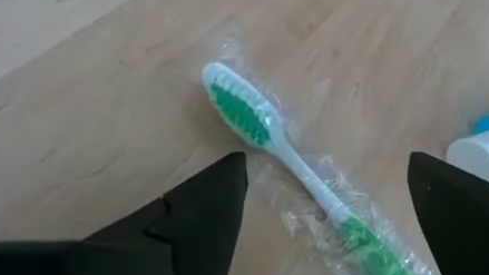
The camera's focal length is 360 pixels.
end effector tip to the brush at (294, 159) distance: 0.5 inches
